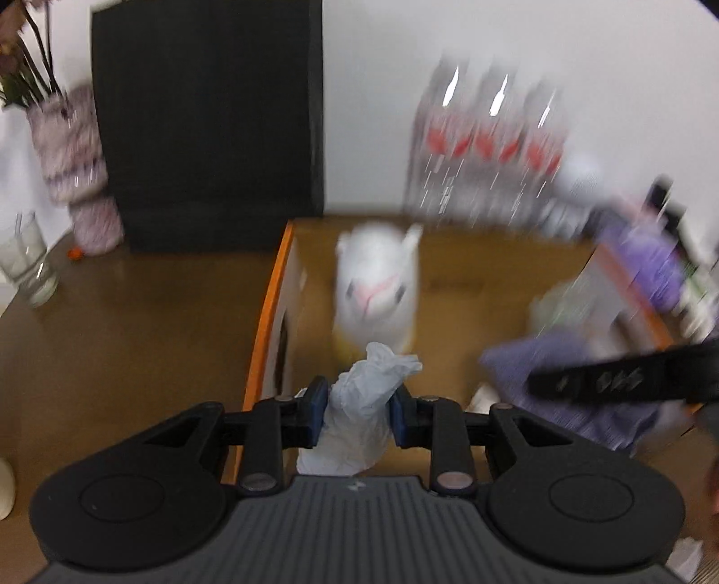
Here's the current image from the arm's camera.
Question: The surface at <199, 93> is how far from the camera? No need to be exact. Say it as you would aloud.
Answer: Twenty-four centimetres.

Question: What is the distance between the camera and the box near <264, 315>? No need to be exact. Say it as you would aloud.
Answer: Twenty centimetres.

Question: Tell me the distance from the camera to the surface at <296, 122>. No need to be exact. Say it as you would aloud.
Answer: Twenty-six centimetres.

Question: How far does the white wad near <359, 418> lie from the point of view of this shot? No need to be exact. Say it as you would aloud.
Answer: Twelve centimetres.

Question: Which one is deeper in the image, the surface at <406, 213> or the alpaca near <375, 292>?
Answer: The surface at <406, 213>.

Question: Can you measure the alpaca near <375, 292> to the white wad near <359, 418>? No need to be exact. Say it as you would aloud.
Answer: Seven centimetres.

